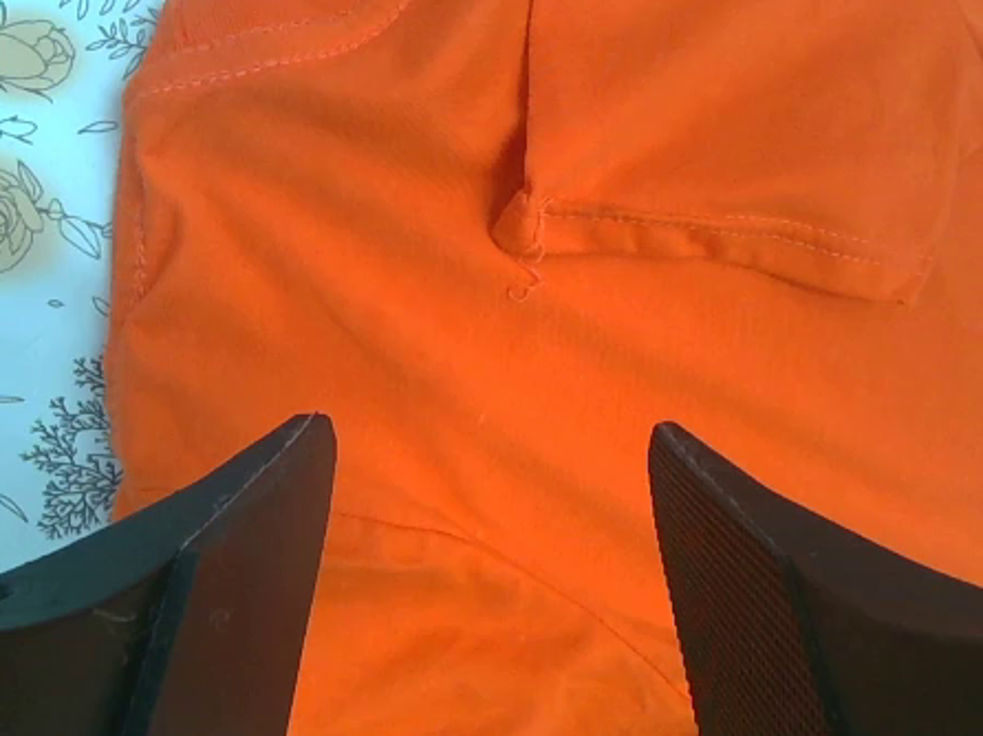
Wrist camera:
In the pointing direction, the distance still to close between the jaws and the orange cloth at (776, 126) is 0.130 m.
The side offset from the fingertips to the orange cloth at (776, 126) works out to 0.085 m to the right.
